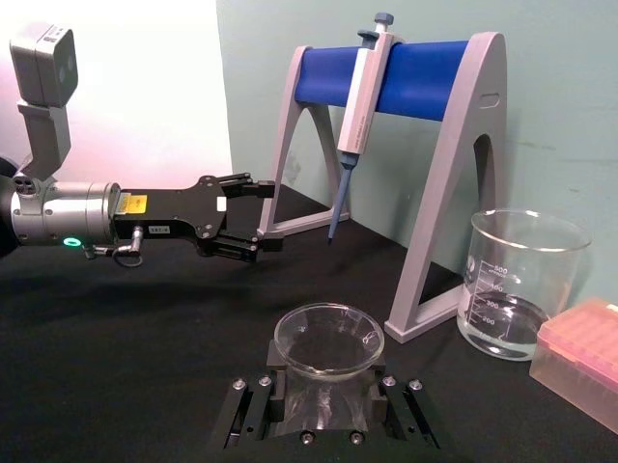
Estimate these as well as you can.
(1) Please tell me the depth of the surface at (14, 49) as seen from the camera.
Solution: Roughly 0.222 m.
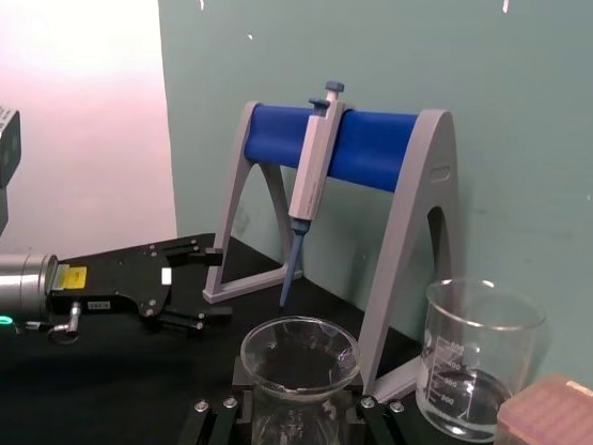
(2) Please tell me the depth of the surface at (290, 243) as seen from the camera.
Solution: Roughly 0.658 m.
